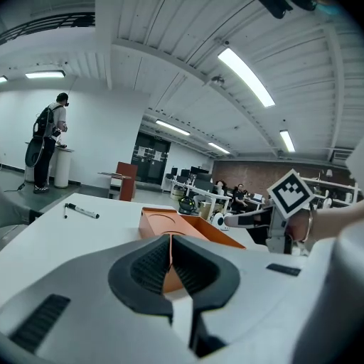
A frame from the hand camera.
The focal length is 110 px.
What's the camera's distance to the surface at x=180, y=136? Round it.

I'd estimate 448 cm.

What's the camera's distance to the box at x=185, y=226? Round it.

I'd estimate 31 cm.

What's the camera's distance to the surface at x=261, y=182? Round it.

I'd estimate 420 cm.

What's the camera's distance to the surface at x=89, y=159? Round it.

I'd estimate 191 cm.

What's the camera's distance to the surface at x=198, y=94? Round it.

I'd estimate 208 cm.

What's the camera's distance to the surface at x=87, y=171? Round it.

I'd estimate 192 cm.

